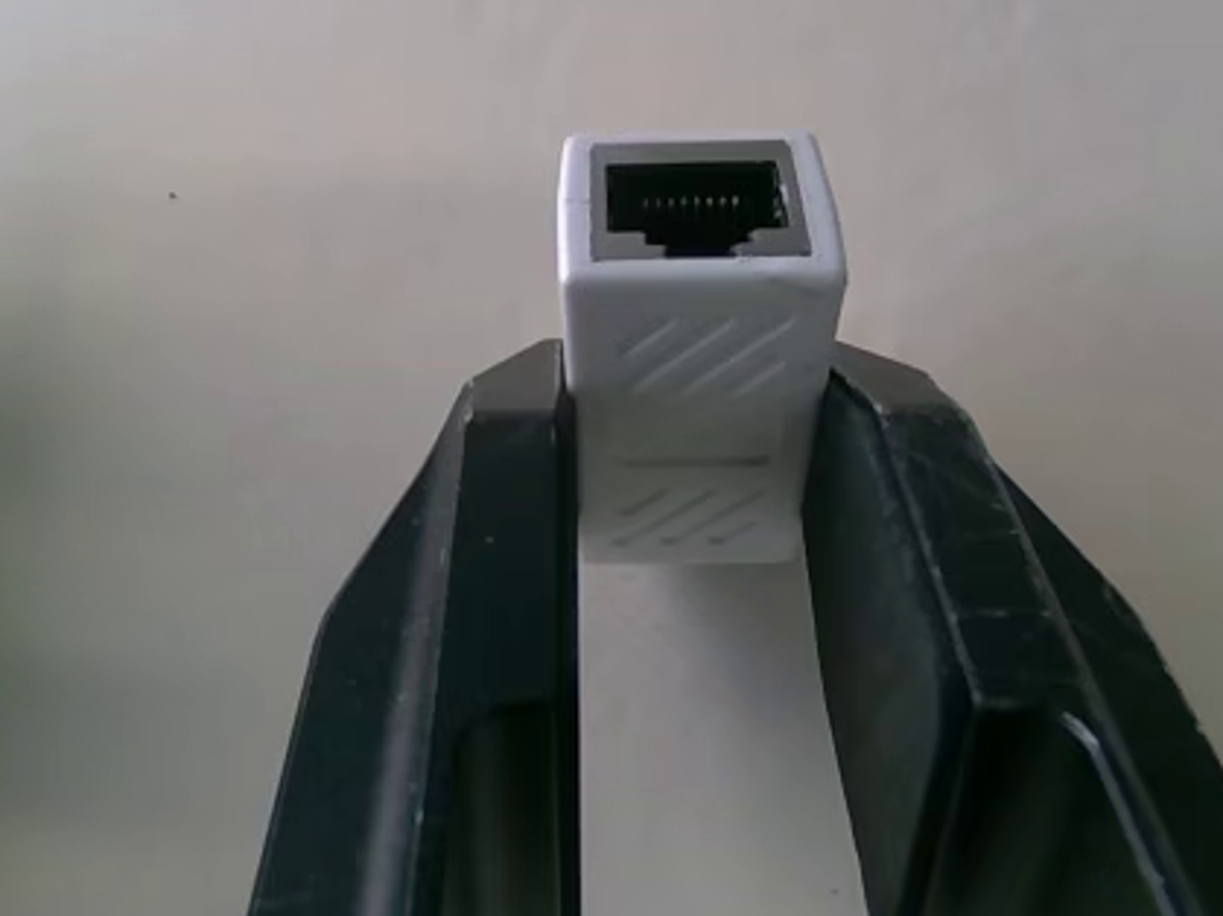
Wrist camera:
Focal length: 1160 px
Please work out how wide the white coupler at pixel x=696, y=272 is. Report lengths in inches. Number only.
0.8
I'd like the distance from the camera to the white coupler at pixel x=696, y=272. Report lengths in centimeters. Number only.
8.0
